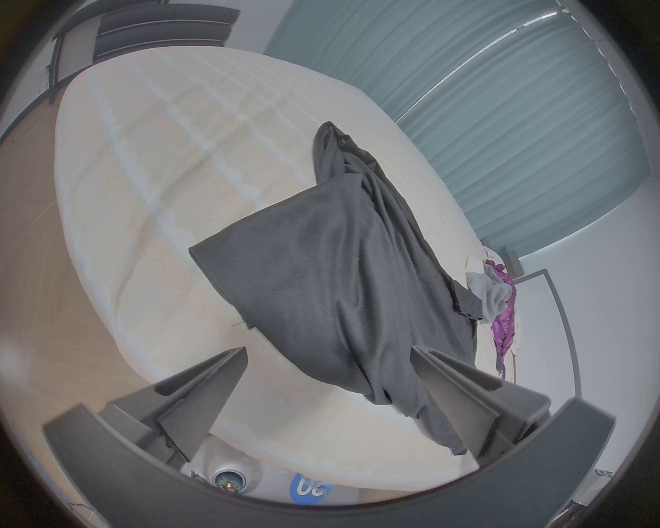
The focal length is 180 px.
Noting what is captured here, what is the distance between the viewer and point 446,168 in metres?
1.197

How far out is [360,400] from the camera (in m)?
0.139

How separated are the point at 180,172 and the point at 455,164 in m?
1.703

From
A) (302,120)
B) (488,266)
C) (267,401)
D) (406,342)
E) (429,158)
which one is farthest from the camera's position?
(429,158)

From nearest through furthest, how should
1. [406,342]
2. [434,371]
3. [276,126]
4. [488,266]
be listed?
[434,371] < [406,342] < [276,126] < [488,266]

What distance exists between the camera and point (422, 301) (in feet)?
0.802

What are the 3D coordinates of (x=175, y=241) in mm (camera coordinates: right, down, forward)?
(-113, -16, 105)

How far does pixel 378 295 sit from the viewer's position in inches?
6.96

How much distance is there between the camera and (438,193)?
0.700m

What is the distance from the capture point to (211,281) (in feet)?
0.359

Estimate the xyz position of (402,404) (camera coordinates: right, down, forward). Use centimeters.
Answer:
(7.5, 14.3, 14.6)

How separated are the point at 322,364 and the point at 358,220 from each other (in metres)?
0.155

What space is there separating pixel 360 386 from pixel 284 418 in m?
0.067

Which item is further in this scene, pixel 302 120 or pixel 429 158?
pixel 429 158

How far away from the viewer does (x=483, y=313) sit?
41.5 cm

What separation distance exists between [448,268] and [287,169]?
410mm

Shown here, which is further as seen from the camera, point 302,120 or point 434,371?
point 302,120

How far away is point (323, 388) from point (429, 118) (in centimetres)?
170.7

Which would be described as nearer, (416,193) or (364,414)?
(364,414)

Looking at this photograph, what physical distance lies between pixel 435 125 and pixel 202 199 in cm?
165.5

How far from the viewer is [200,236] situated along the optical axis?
117mm

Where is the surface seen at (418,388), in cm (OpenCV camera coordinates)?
(9.7, 13.6, 15.7)

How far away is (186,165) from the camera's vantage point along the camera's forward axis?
0.409ft
